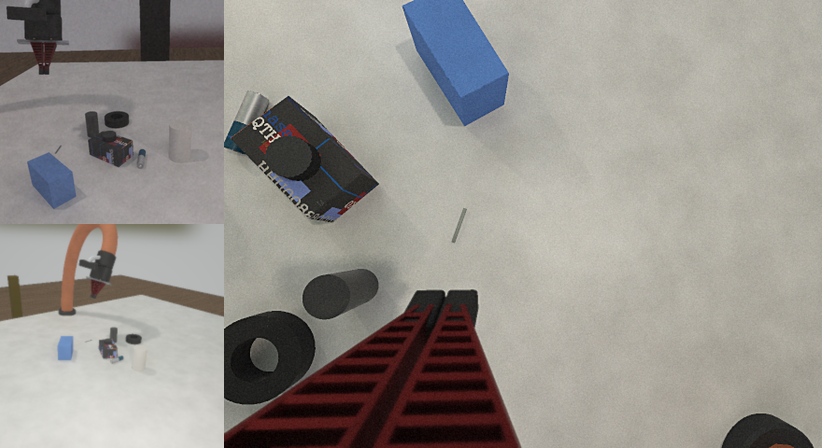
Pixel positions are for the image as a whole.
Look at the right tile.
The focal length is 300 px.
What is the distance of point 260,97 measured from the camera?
0.798 ft

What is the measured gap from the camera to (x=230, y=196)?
0.245 m

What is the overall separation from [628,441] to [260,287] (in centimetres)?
34.5

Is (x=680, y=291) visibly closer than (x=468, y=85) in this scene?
No

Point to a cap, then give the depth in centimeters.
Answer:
(292, 158), 20.7 centimeters

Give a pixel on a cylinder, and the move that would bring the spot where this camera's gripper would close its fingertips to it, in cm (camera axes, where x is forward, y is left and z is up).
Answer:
(339, 292), offset (9.5, 9.6, -1.9)

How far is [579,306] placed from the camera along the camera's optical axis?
0.911ft

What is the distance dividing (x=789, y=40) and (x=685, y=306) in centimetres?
32.2

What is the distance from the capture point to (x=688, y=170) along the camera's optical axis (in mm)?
304

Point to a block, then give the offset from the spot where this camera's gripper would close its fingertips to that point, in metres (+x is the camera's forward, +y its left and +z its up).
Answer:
[457,56], offset (0.122, 0.023, 0.154)

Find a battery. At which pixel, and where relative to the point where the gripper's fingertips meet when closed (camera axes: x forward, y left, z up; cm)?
(245, 116), offset (13.5, 19.5, 11.3)

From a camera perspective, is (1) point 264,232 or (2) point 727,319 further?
(2) point 727,319

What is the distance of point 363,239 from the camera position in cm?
25.6

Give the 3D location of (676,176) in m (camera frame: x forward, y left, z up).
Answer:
(0.302, -0.155, 0.048)

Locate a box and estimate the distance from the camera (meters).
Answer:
(333, 170), 0.222 meters

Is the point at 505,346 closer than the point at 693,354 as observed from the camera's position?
Yes

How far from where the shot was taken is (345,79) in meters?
0.265

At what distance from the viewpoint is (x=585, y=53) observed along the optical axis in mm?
299

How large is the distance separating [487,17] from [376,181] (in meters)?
0.189

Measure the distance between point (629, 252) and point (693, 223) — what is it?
0.075 m

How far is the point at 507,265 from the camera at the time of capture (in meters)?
0.272

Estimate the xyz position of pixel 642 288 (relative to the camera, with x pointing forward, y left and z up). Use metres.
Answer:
(0.288, -0.115, -0.062)
